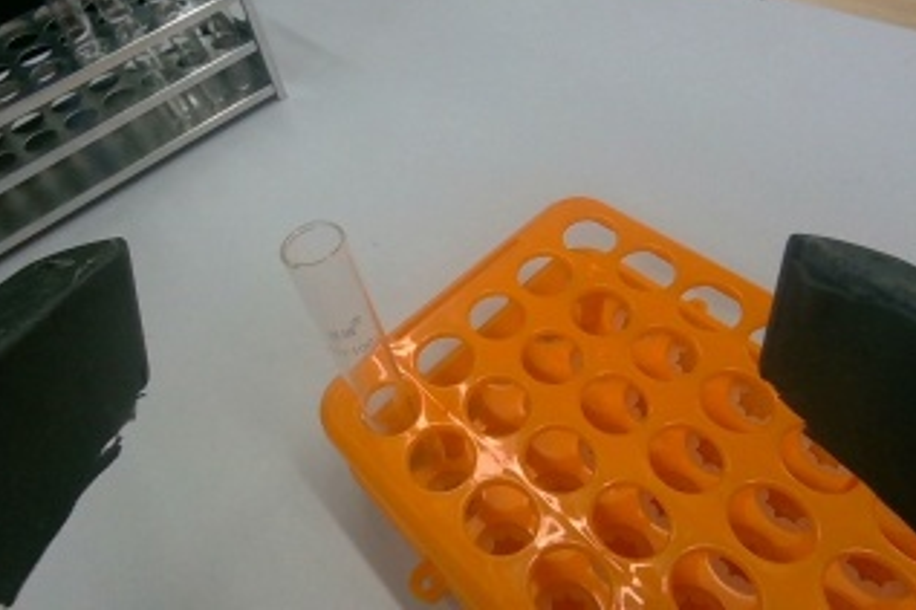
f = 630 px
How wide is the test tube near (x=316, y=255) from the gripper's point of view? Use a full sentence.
The true width of the test tube near (x=316, y=255) is 1.3 centimetres.
